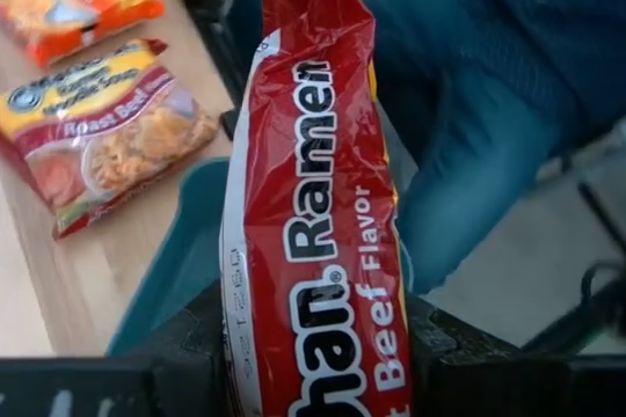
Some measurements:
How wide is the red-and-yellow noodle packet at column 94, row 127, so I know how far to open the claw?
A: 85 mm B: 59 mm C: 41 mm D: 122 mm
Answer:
D
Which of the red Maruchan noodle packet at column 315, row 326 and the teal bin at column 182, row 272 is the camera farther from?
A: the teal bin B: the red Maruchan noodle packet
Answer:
A
